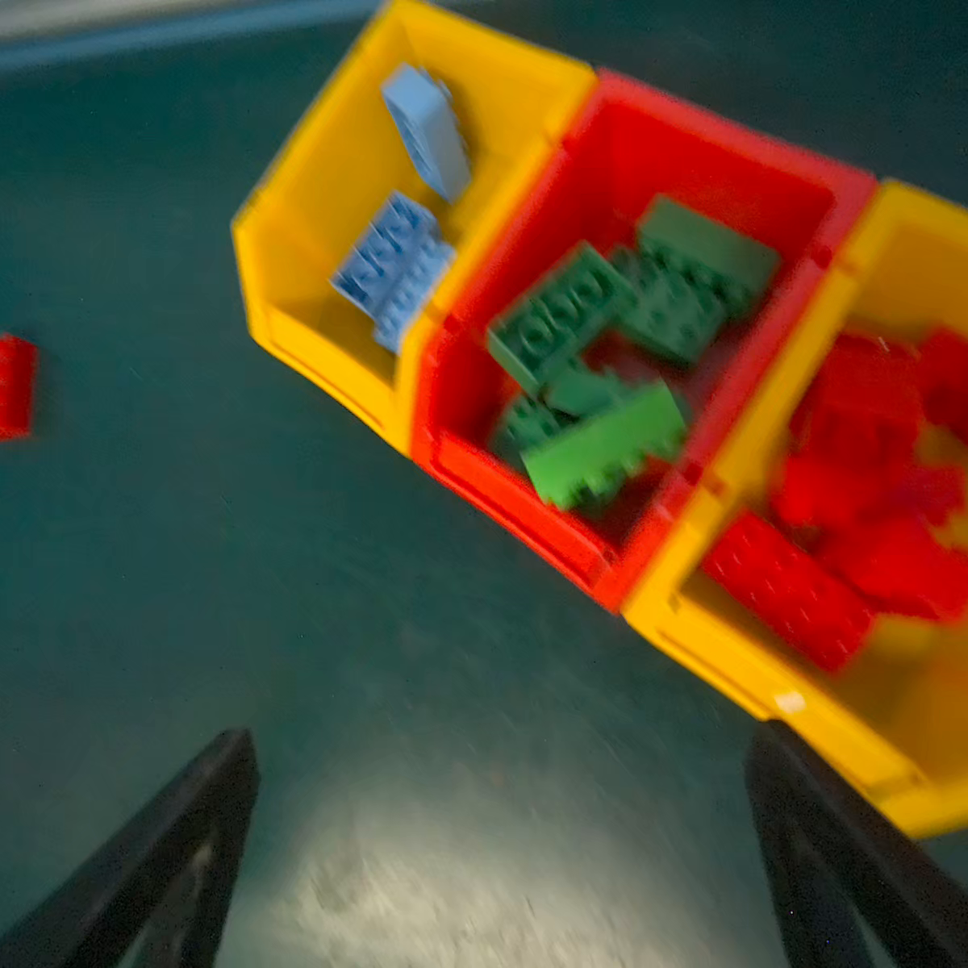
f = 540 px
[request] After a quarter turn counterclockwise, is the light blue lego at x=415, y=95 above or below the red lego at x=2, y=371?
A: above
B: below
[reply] A: above
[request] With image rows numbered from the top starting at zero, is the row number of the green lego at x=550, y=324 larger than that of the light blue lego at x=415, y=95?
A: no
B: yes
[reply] B: yes
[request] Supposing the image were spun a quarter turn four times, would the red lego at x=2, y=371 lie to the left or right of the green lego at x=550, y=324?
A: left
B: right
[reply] A: left
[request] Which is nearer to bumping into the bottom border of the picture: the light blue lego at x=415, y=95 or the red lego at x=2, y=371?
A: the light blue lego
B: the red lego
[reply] B: the red lego
